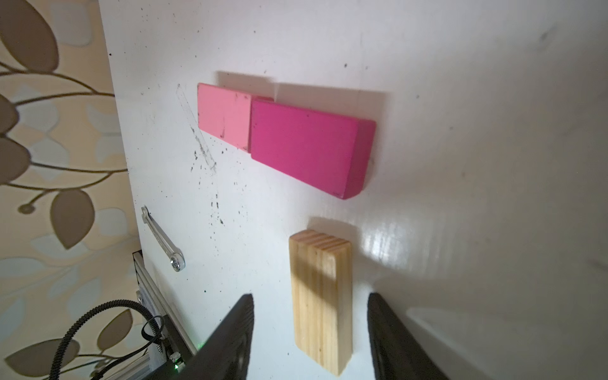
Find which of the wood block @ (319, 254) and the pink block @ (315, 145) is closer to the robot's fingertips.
For the wood block @ (319, 254) versus the pink block @ (315, 145), the item nearer the tool tip is the wood block.

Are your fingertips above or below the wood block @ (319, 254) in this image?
In the image, the fingertips are below the wood block @ (319, 254).

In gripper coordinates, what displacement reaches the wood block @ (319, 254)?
In gripper coordinates, the offset from the fingertips to the wood block @ (319, 254) is 0.4 cm to the right, 2.0 cm up and 1.0 cm forward.

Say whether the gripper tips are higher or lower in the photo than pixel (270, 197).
In the photo, the gripper tips appear lower than pixel (270, 197).

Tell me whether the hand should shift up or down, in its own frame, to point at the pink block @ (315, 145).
To aim directly at the pink block @ (315, 145), the end effector must shift, in its own frame, up.

